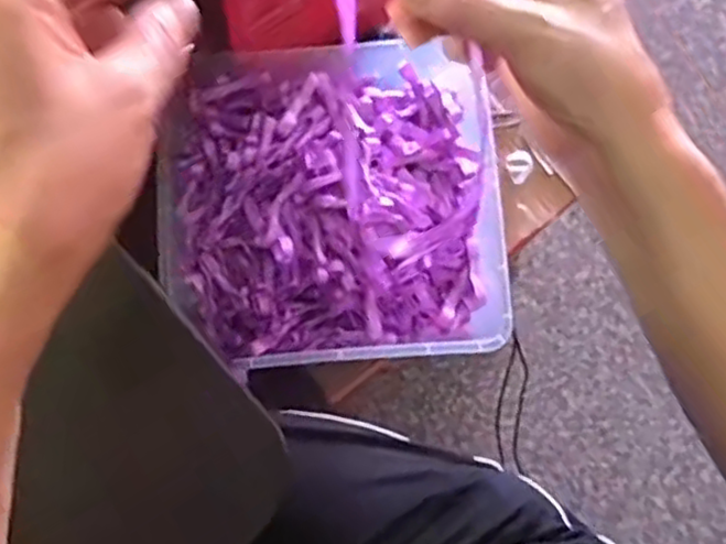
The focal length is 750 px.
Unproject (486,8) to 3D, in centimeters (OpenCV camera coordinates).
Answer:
(5.2, -11.1, 32.0)

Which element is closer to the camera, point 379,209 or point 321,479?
point 321,479

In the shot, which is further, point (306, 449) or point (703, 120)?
point (703, 120)

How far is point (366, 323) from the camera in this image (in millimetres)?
686

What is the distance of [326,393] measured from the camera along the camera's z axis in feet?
2.859

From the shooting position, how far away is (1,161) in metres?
0.190

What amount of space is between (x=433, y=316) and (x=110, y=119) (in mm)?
517

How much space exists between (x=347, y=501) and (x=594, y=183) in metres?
0.285

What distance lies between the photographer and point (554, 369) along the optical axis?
1.085m

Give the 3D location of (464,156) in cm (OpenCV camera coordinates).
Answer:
(9.7, -11.1, 73.2)

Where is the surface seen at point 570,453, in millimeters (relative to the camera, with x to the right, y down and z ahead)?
(288, 253, 1070)

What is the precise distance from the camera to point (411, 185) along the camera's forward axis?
0.701 m

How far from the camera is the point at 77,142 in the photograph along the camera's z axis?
0.655ft

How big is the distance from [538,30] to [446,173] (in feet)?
1.371

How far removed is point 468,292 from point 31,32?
1.840 feet

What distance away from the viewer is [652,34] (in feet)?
3.987

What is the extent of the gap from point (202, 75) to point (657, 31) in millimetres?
813

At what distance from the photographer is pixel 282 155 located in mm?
681

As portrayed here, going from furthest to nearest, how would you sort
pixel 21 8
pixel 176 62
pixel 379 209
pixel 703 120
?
1. pixel 703 120
2. pixel 379 209
3. pixel 176 62
4. pixel 21 8

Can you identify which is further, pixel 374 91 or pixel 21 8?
pixel 374 91

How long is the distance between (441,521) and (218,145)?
15.47 inches

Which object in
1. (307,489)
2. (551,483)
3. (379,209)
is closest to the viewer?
(307,489)

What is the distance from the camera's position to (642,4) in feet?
3.970
